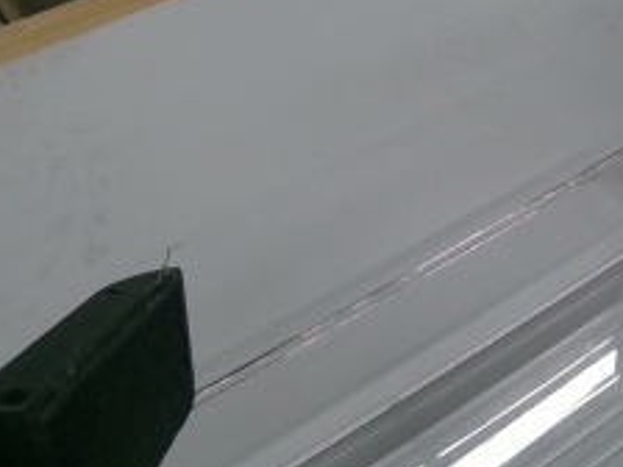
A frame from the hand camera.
Input: What is the direct line distance between the surface at <287, 70> and the tray near <579, 384>?
Output: 23.7 cm
Input: Tell me how far into the scene the tray near <579, 384> sits, measured from the camera.
Output: 21.6 cm
Input: What distance is the surface at <84, 207> from the camera at?
Output: 31.8 cm
Input: distance camera the surface at <599, 101>
Output: 30.4 cm
Input: What's the depth to the surface at <315, 396>?
Output: 23.4 cm
Input: Which is at less depth: the surface at <510, 234> or the surface at <287, 70>?
Output: the surface at <510, 234>
